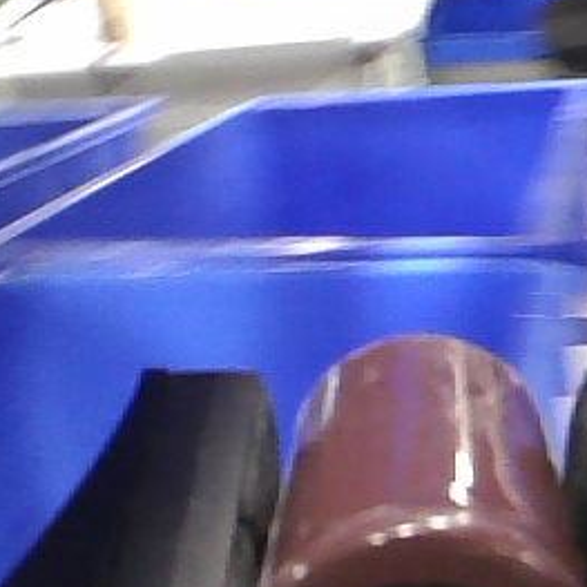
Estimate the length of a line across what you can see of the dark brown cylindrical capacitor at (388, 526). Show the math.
Physical size ~ 2.7 cm
Edges: (275, 526), (572, 526)
Apparent size = 572 - 275 = 297 px
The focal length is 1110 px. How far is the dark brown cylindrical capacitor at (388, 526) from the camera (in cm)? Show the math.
Distance from the camera = focal length * physical size / apparent size = 1110 * 2.7 / 297 = 10.1 cm
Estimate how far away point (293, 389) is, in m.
0.591
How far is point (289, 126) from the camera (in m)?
1.057
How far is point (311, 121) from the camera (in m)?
1.050
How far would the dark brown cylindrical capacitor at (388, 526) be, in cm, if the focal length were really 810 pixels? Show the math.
Distance from the camera = focal length * physical size / apparent size = 810 * 2.7 / 297 = 7.4 cm
